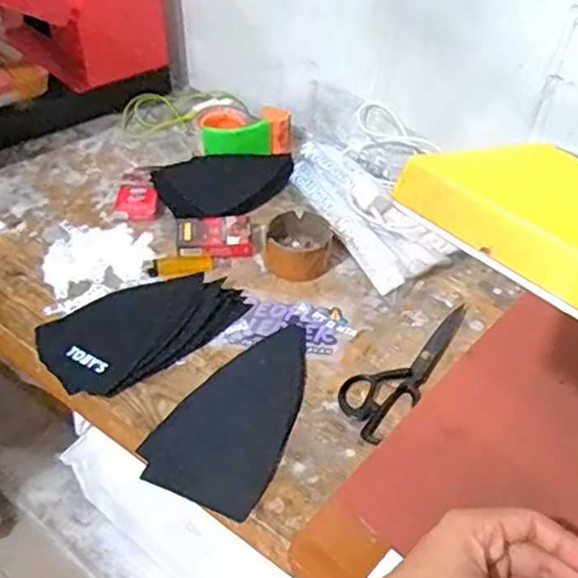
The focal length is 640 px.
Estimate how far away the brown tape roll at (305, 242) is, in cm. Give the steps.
Edge pixels: (263, 245), (340, 245)
Physical span ≈ 9.8 cm
Span in pixels = 340 − 263 = 77 px
Distance = focal length × physical span ÷ span in pixels = 640 × 9.8 ÷ 77 = 81.5 cm
